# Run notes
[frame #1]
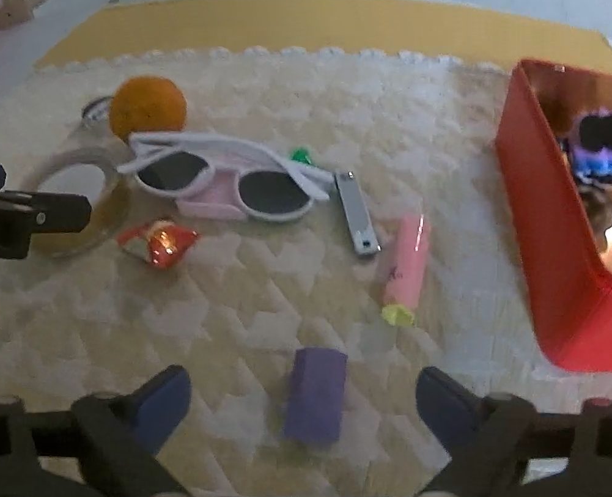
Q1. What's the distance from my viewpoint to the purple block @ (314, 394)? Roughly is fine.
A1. Seen from the camera, the purple block @ (314, 394) lies at a depth of 17 cm.

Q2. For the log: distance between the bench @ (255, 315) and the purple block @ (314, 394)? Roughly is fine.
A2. The distance separating the bench @ (255, 315) and the purple block @ (314, 394) is roughly 6 cm.

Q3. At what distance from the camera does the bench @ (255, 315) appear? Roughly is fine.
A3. Measured from the camera, the bench @ (255, 315) is 21 cm away.

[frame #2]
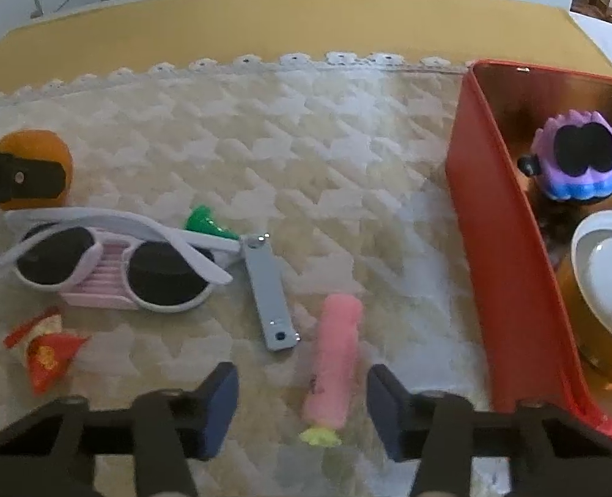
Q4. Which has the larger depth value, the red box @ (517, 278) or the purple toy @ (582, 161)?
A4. Between the red box @ (517, 278) and the purple toy @ (582, 161), the one lying at greater depth is the purple toy.

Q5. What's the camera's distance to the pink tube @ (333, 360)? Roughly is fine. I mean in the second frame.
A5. The camera's distance to the pink tube @ (333, 360) comes out to 16 cm.

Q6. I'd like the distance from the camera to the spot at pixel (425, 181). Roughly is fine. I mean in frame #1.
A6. The spot at pixel (425, 181) lies at roughly 27 cm from the camera.

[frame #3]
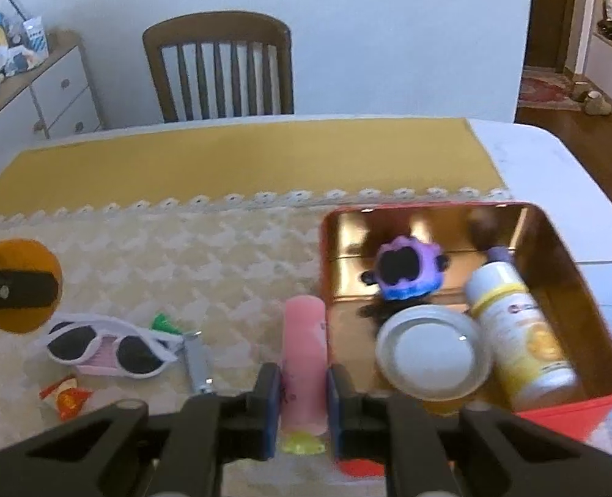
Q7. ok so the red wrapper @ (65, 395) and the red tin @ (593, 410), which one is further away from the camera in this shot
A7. From the camera's viewpoint, the farther of the red wrapper @ (65, 395) and the red tin @ (593, 410) is the red wrapper.

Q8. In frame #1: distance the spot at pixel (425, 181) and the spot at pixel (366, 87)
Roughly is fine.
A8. As the crow flies, the spot at pixel (425, 181) to the spot at pixel (366, 87) is 11 cm.

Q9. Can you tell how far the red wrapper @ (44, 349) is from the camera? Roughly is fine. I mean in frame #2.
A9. The camera's distance to the red wrapper @ (44, 349) comes out to 16 cm.

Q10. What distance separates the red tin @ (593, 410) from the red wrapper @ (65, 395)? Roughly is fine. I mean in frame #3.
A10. The estimated distance from the red wrapper @ (65, 395) to the red tin @ (593, 410) is 34 cm.

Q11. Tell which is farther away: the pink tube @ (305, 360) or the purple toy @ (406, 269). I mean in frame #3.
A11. Between the pink tube @ (305, 360) and the purple toy @ (406, 269), the greater distance from the camera belongs to the purple toy.

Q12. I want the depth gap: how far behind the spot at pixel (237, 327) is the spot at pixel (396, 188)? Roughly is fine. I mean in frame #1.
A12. Measured from the camera, the spot at pixel (396, 188) sits behind the spot at pixel (237, 327) by 5 cm.

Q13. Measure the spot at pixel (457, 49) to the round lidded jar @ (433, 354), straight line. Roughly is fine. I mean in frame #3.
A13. The round lidded jar @ (433, 354) lies at a distance from the spot at pixel (457, 49) of about 113 cm.

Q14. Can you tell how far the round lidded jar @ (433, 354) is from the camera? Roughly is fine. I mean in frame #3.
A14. Measured from the camera, the round lidded jar @ (433, 354) is 28 cm away.

